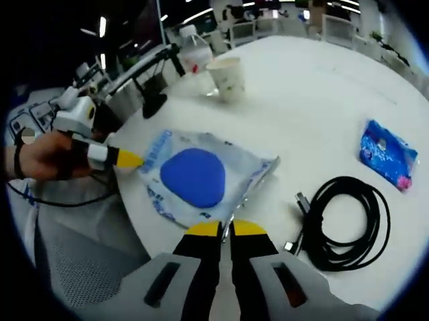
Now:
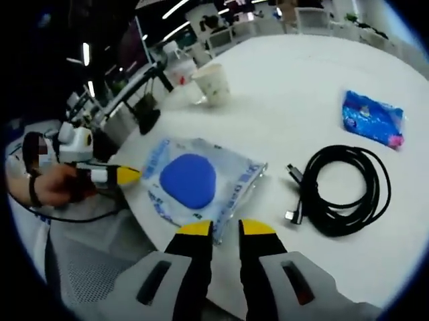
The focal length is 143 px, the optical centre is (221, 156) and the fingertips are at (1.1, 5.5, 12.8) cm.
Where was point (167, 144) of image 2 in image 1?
[170, 135]
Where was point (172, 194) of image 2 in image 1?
[174, 191]
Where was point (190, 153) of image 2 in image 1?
[196, 148]
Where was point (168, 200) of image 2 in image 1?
[169, 197]
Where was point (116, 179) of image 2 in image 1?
[117, 160]
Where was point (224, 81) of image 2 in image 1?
[241, 78]
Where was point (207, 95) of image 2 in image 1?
[220, 89]
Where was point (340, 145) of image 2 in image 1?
[352, 177]
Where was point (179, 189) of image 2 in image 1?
[183, 186]
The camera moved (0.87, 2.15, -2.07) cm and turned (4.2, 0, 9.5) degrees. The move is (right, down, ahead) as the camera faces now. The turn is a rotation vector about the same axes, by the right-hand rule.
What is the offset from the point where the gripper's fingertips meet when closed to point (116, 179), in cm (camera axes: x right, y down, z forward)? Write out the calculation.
In image 1: (117, 160)
Lens distortion: too large to triangulate
Estimated depth ≈ 19.9 cm
Right of the camera ≈ -18.4 cm
Down from the camera ≈ 4.0 cm
Offset = (right, down, depth) − fingertips = (-18.4, 4.0, 19.9) − (1.1, 5.5, 12.8) = (-19.5, -1.5, 7.1) cm
Between the fingers? no
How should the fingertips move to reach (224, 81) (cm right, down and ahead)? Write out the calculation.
In image 1: (241, 78)
Lens distortion: too large to triangulate
Estimated depth ≈ 26.3 cm
Right of the camera ≈ 0.6 cm
Down from the camera ≈ -15.5 cm
Offset = (right, down, depth) − fingertips = (0.6, -15.5, 26.3) − (1.1, 5.5, 12.8) = (-0.5, -21.0, 13.5) cm
Between the fingers? no
